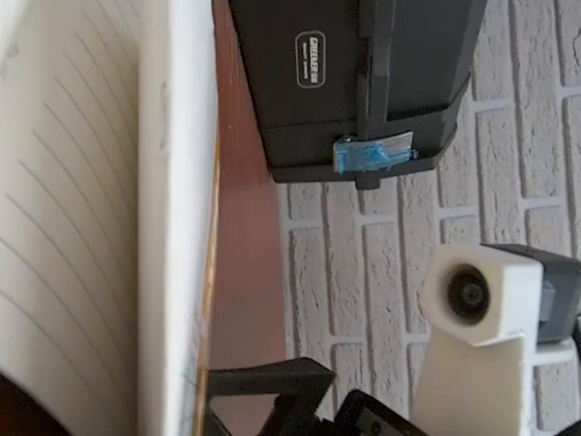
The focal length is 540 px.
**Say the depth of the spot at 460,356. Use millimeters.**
233mm.

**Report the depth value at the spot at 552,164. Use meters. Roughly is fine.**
0.74m.

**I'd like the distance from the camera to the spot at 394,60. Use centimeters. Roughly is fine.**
46cm.

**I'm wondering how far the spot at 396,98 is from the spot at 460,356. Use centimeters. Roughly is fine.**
30cm.

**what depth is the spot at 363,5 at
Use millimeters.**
403mm.

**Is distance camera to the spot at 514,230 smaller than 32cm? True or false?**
False.

